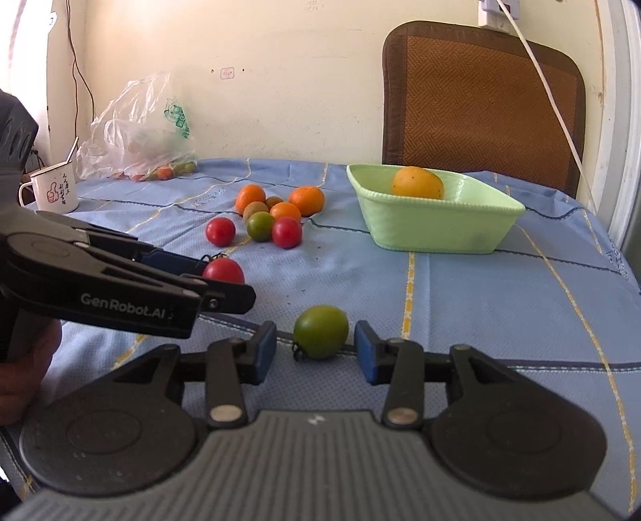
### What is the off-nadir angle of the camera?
60°

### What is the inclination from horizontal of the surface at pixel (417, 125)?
89°

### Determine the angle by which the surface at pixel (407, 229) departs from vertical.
17°

